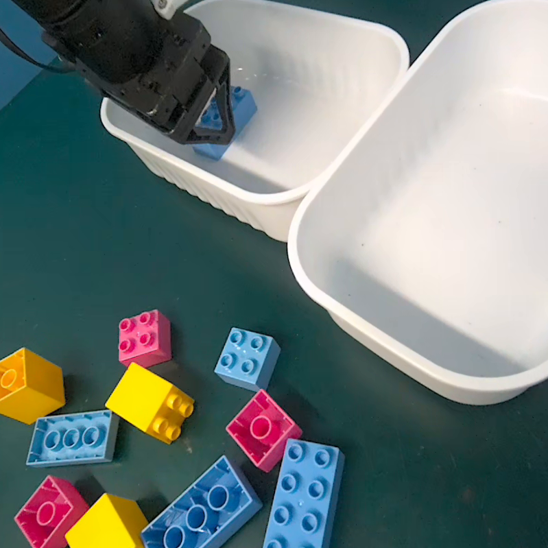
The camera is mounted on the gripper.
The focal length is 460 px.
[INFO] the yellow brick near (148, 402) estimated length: 5cm.
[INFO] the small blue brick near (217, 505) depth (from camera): 27cm.
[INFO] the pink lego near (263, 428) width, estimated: 4cm.
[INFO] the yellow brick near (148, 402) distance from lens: 30cm.
